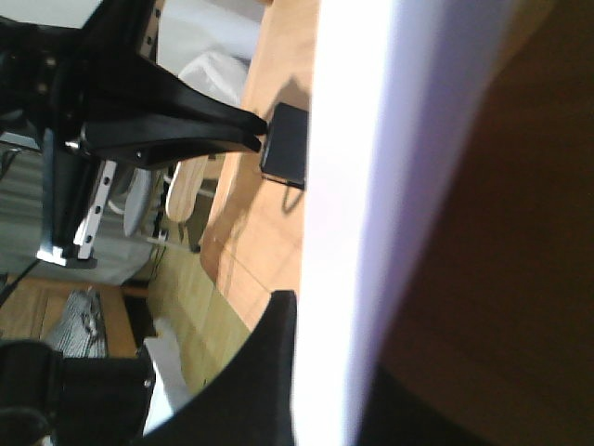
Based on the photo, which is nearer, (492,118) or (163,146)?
(492,118)

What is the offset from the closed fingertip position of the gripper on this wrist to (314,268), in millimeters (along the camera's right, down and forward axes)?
(3, -18, -29)

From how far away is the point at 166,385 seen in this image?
458mm

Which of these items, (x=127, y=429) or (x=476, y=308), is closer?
(x=476, y=308)

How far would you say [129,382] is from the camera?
0.481m

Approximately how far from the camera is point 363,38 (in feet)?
0.256

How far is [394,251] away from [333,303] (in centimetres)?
2.5

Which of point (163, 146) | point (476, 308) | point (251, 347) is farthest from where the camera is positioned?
point (163, 146)

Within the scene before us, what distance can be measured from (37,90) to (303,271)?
0.544 feet

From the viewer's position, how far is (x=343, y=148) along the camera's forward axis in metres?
0.083

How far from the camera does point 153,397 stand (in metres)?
0.471

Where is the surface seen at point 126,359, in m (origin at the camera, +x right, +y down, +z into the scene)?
(-0.186, 0.163, 0.503)

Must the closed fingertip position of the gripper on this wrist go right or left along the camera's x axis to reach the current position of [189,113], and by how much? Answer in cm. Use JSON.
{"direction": "left", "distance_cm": 4.7}

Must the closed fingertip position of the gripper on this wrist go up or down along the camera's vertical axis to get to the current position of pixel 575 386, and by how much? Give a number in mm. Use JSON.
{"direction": "down", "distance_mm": 25}

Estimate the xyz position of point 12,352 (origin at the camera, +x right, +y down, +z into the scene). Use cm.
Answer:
(-27.6, 13.9, 44.9)

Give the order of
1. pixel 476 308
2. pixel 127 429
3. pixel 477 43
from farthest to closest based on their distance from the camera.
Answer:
1. pixel 127 429
2. pixel 476 308
3. pixel 477 43

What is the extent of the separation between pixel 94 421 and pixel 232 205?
0.261 metres

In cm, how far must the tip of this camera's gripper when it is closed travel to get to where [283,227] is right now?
23.7

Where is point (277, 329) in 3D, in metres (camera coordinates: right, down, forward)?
(-0.004, 0.024, 0.093)

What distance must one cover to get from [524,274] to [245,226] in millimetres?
286

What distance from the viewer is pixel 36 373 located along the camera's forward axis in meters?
0.445

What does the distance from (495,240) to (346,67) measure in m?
0.123

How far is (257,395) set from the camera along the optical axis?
70mm

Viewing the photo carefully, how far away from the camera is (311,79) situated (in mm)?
337

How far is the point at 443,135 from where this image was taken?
15.8 cm
